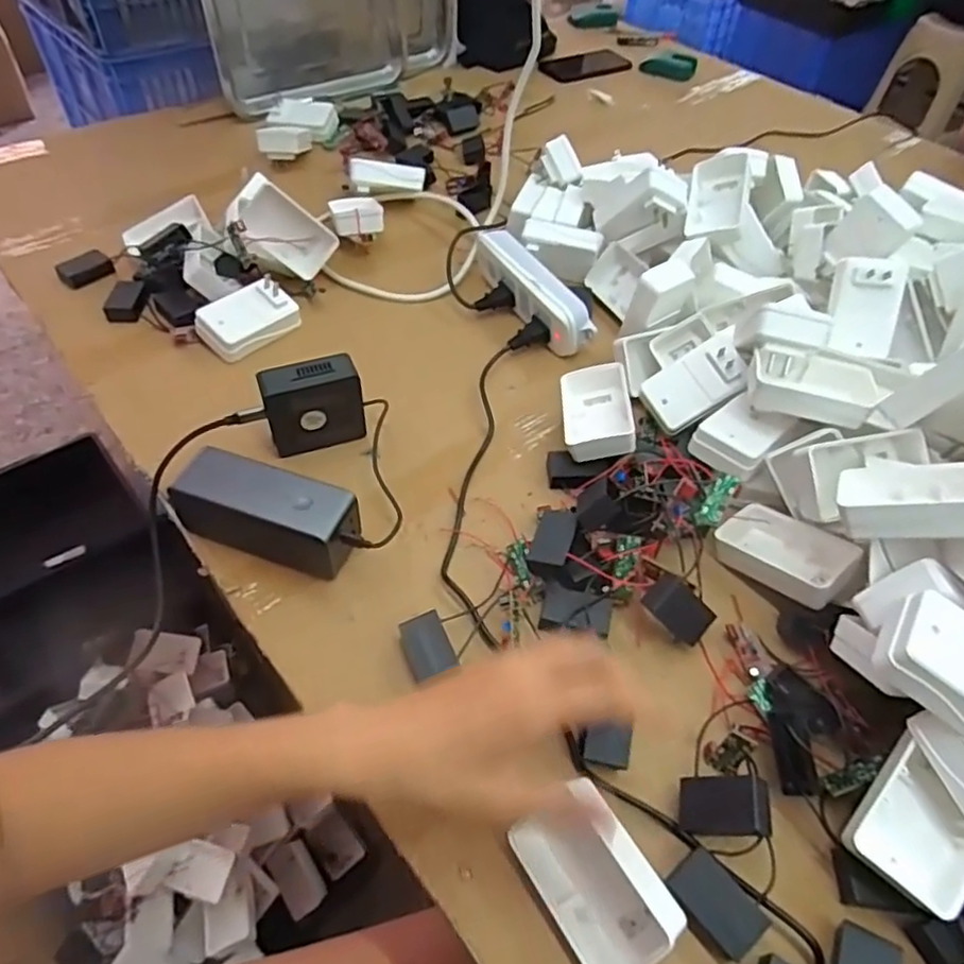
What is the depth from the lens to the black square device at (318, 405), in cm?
56.8
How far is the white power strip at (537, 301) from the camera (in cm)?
69.5
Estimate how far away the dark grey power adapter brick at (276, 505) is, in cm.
50.6
